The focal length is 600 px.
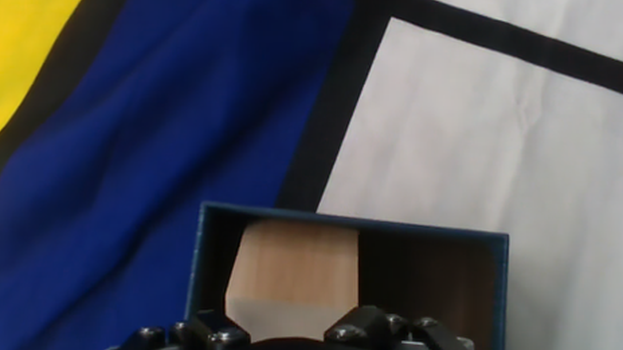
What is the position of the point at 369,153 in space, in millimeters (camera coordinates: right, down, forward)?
(35, -13, 361)

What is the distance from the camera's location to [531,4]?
0.377m

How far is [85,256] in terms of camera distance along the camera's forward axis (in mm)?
343

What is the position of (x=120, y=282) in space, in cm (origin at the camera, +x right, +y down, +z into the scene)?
(-10.9, 6.1, 34.6)

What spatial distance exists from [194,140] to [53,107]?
90 millimetres

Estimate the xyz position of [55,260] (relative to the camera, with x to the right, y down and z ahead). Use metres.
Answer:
(-0.144, 0.048, 0.342)

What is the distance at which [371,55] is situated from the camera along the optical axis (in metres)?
0.371

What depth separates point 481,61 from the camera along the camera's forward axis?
1.217 ft

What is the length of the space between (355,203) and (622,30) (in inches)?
7.72

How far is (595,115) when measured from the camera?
0.364 meters

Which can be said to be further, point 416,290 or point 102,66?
point 102,66

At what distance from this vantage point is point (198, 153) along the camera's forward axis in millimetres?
353

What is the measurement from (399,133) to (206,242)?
140mm

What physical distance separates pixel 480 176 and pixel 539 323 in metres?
0.087

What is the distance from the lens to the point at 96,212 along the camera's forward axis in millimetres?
349

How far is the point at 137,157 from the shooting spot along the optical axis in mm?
351

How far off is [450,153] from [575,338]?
0.121 m

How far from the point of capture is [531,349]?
341 mm

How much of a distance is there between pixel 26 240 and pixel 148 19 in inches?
5.91
